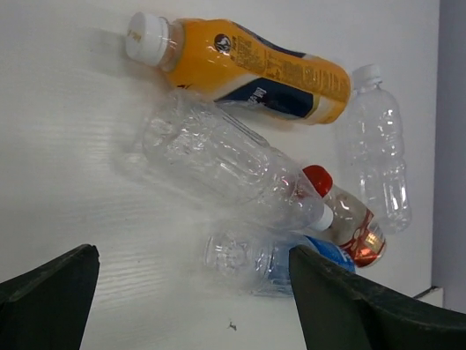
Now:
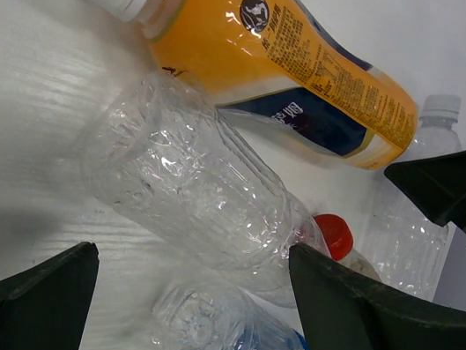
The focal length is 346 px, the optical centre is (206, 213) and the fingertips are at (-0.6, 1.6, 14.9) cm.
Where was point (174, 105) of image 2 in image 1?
[189, 105]
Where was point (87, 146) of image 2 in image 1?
[142, 143]
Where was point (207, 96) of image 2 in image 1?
[207, 95]
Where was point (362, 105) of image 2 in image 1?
[304, 79]
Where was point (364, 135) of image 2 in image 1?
[312, 99]
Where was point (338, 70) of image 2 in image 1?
[281, 62]
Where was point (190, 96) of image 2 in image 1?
[198, 98]
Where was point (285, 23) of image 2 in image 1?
[241, 44]
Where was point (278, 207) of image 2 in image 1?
[267, 156]
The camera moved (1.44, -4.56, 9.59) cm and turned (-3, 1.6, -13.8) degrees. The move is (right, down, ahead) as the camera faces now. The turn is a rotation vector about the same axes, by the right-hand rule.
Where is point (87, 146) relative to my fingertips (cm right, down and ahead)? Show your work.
Same point in image 1: (142, 143)
Lens distortion: small
With the camera's turn undone = (142, 143) rotated by (3, -1.6, 13.8) degrees = (152, 109)
Disparity in x = 152 - 87 = 65 px
Pixels from centre = 152 - 206 = -54 px
Depth = (focal length * move right - pixels from centre * move ahead) / disparity = (346 * 1.44 - (-54) * 9.59) / 65 = (498.24 - (-517.86)) / 65 = 1016.1 / 65 = 15.6 cm
Right of the camera = (x - centre x) * depth / focal length = (87 - 206) * 15.6 / 346 = -5.4 cm
Down from the camera = (y - centre y) * depth / focal length = (146 - 213) * 15.6 / 346 = -3.0 cm
Offset = (right, down, depth) - fingertips = (-5.4, -3.0, 15.6) - (-0.6, 1.6, 14.9) = (-4.8, -4.6, 0.7) cm
Is that point where the fingertips would close? no
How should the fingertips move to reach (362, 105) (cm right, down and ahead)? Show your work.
Same point in image 1: (304, 79)
Lens distortion: small
With the camera's turn undone = (304, 79) rotated by (3, -1.6, 13.8) degrees = (327, 86)
Disparity in x = 327 - 362 = -35 px
Pixels from centre = 327 - 206 = 121 px
Depth = (focal length * move right - pixels from centre * move ahead) / disparity = (346 * 1.44 - 121 * 9.59) / (-35) = (498.24 - 1160.39) / (-35) = -662.15 / (-35) = 18.9 cm
Right of the camera = (x - centre x) * depth / focal length = (362 - 206) * 18.9 / 346 = 8.5 cm
Down from the camera = (y - centre y) * depth / focal length = (105 - 213) * 18.9 / 346 = -5.9 cm
Offset = (right, down, depth) - fingertips = (8.5, -5.9, 18.9) - (-0.6, 1.6, 14.9) = (9.1, -7.5, 4.0) cm
Is that point where the fingertips would close? no
